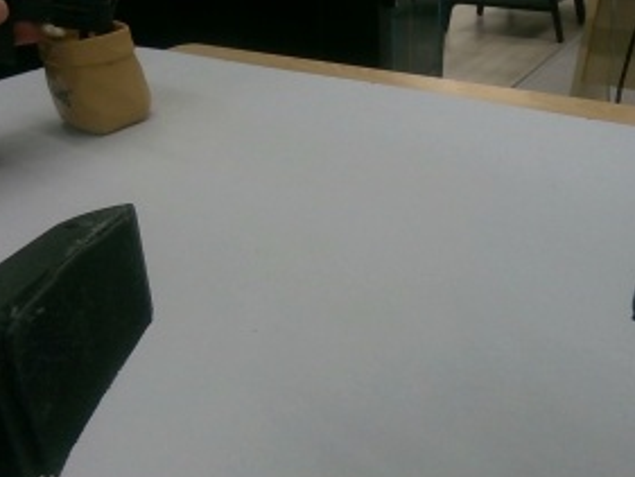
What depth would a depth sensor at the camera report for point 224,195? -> The camera sees point 224,195 at a depth of 0.326m.
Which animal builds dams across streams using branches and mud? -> Beavers build dams from branches and mud.
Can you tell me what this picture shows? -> A mostly empty pale tabletop with a tan pot-like container near the far left, a dark gripper finger in the foreground, and a floor with furniture legs in the background.
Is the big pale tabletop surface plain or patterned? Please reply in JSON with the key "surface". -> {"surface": "plain"}
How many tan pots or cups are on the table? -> Just one
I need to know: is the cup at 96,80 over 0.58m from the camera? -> No.
